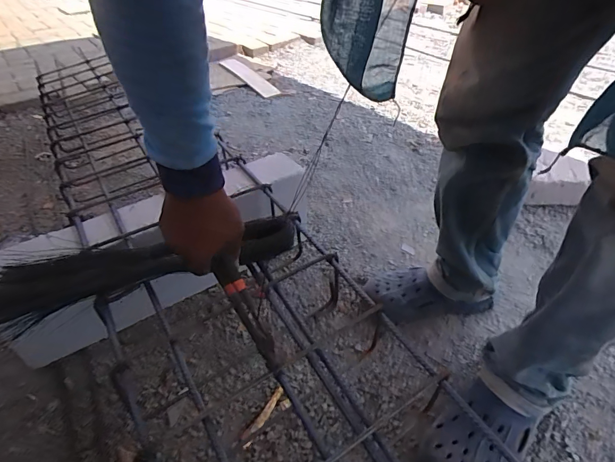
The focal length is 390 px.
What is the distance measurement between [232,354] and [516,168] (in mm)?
556

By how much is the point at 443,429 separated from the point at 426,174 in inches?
29.27

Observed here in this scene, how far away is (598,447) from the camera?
57.2 cm

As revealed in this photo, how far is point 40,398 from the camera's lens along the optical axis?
26.31 inches

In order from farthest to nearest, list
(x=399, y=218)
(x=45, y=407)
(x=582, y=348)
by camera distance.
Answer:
(x=399, y=218), (x=45, y=407), (x=582, y=348)

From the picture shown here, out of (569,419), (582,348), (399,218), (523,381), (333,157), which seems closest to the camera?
(582,348)

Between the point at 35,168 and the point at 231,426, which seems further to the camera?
the point at 35,168

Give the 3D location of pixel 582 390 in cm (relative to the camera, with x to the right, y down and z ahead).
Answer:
(44.6, 25.9, 63.5)

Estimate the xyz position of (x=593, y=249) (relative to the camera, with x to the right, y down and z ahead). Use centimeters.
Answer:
(29.0, 1.9, 39.6)

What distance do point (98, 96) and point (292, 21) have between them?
1.26m

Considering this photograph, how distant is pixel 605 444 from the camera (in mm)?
576

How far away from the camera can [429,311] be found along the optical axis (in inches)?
29.29

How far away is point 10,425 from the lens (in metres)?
0.66

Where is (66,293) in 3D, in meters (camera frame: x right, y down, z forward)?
(-0.345, 0.089, 0.570)

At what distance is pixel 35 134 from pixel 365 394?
4.701 feet

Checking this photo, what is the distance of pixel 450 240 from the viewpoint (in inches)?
25.63

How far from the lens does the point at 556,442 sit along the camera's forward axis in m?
0.58

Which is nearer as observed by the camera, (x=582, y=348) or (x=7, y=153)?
(x=582, y=348)

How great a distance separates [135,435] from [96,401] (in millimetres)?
103

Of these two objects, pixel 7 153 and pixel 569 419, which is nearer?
pixel 569 419

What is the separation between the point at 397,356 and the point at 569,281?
1.128 ft

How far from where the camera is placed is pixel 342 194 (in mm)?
1087

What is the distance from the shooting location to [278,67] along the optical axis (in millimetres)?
1908
